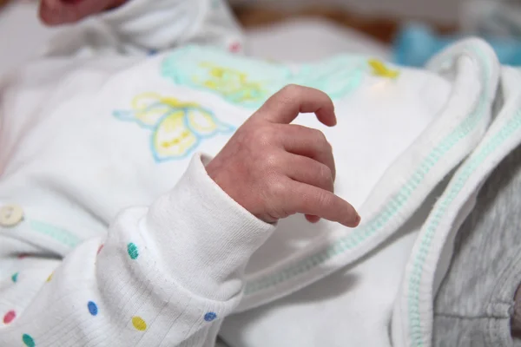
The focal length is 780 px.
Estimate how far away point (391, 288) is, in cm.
28.8
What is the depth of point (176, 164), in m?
0.305
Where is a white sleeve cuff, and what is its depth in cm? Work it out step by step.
Position in the image: (204, 234)
Endpoints: (180, 180), (232, 295)
Apparent size = sqrt((232 - 180)**2 + (295 - 180)**2) = 126 px
Real size ~ 4.2 cm
Depth = focal length * real size / apparent size = 780 * 4.2 / 126 = 26.0 cm
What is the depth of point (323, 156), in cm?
27.1
